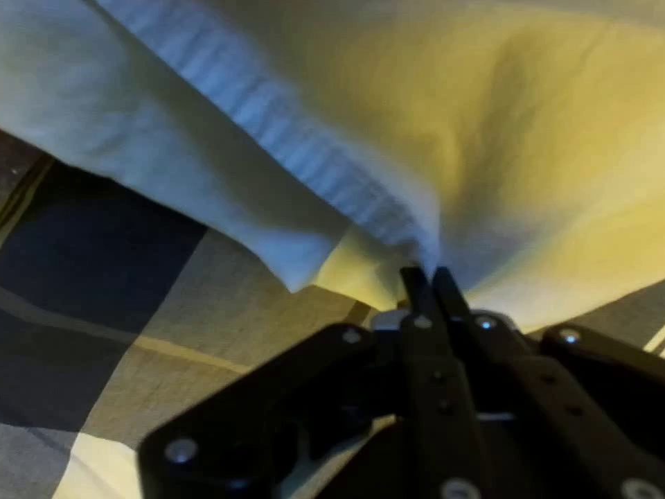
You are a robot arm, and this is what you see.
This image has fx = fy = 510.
* **the sheet at (546,118) distance from lens:** 15.1 cm
* **the spot at (293,473) distance from viewpoint:** 10.4 cm
* **the spot at (519,366) z-depth:** 10.2 cm
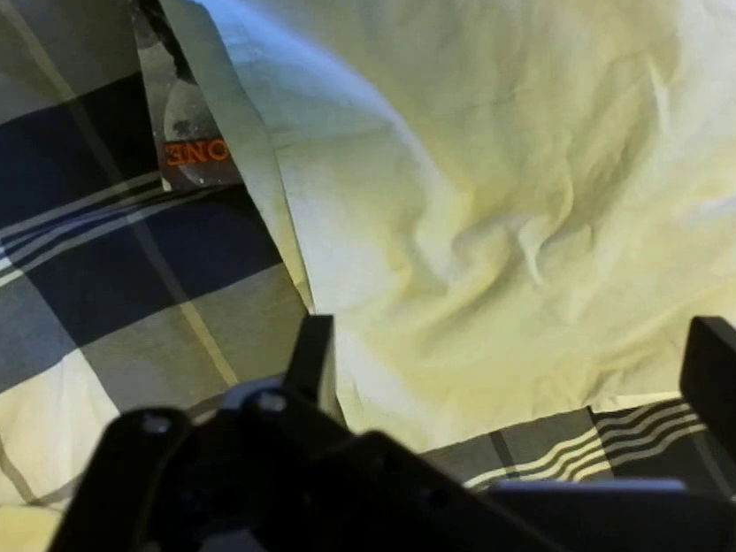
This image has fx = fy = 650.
* **the spot at (79,432) distance from lens:** 44.3 cm
* **the sheet at (521,128) distance from viewpoint:** 38.1 cm
* **the spot at (361,213) z-depth:** 42.0 cm
